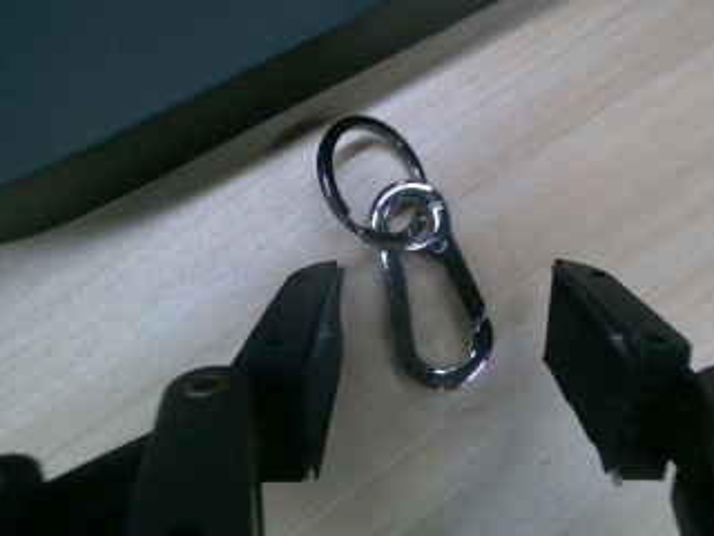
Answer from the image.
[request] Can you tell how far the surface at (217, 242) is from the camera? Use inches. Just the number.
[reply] 4.5
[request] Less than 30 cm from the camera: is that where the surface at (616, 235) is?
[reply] Yes
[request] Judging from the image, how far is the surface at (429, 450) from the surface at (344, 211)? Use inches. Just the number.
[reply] 2.4
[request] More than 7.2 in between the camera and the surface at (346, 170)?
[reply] No
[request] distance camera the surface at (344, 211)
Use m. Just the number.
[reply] 0.113
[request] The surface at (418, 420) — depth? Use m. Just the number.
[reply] 0.115
